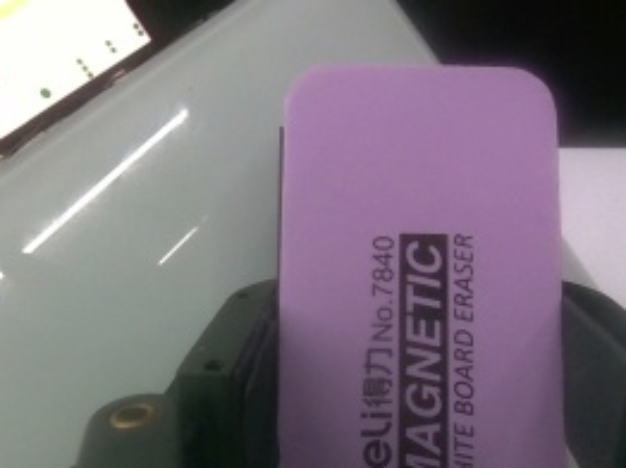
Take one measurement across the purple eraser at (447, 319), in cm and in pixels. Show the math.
Physical size ~ 4.4 cm
Opposite edges: (280, 319), (557, 319)
Apparent size = 557 - 280 = 277 px
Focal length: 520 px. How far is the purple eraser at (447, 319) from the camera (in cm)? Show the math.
Depth = focal length * physical size / apparent size = 520 * 4.4 / 277 = 8.3 cm
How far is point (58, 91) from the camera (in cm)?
132.9
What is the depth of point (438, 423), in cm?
7.9
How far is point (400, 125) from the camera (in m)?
0.084
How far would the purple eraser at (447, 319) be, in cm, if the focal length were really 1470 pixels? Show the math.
Depth = focal length * physical size / apparent size = 1470 * 4.4 / 277 = 23.4 cm
